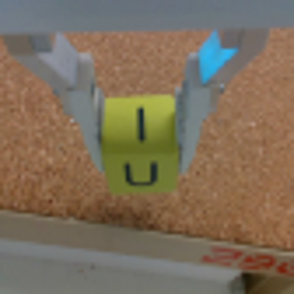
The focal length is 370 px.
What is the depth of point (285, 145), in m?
0.317
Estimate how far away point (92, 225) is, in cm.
23.5
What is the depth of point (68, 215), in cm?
23.0
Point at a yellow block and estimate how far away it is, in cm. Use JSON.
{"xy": [141, 152], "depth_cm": 17.8}
